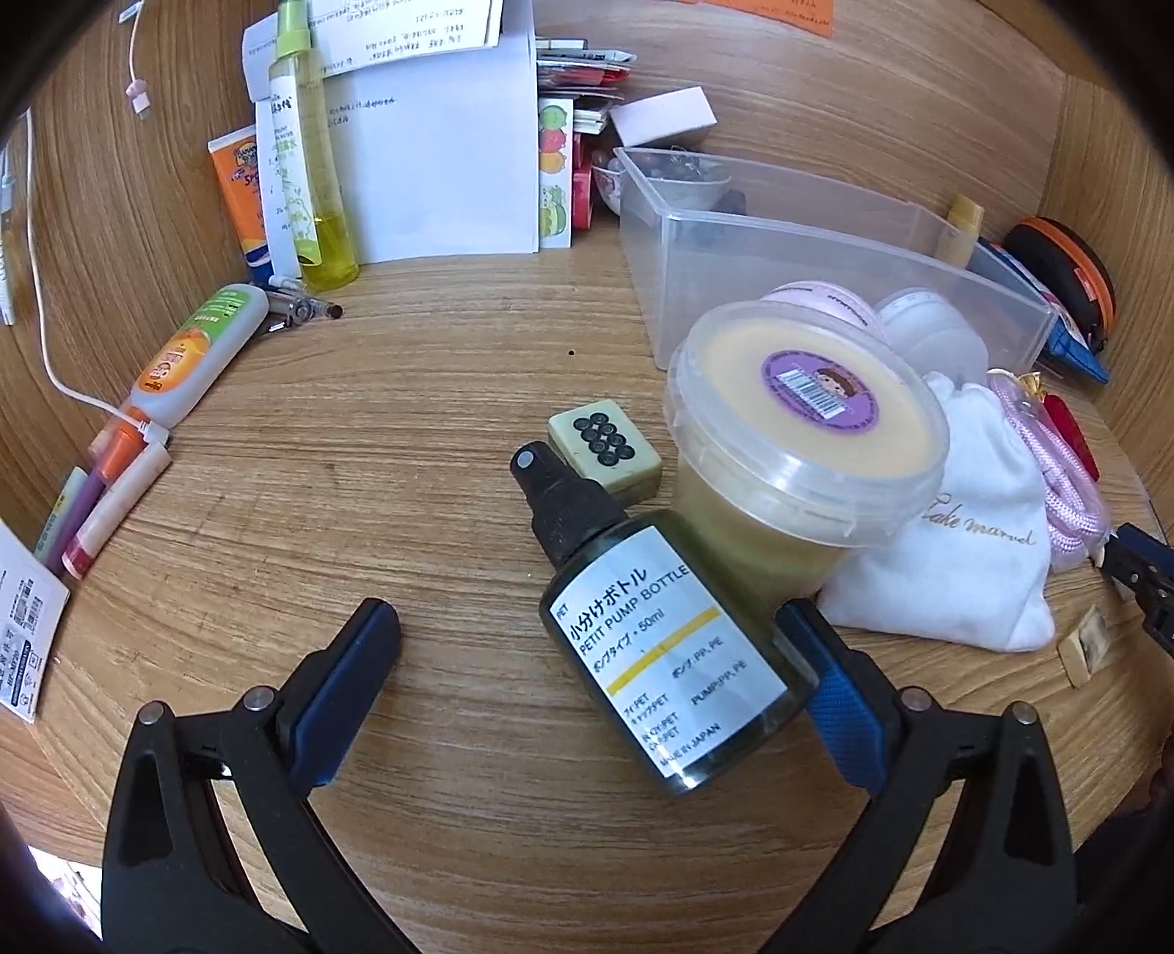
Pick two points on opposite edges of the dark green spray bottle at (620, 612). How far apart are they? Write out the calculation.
Real size ≈ 3.4 cm
Edge pixels: (567, 657), (701, 545)
Apparent size = √((701 − 567)² + (657 − 545)²) = 175 px
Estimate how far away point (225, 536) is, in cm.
12.6
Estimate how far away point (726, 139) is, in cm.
29.8
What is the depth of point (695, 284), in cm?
15.5
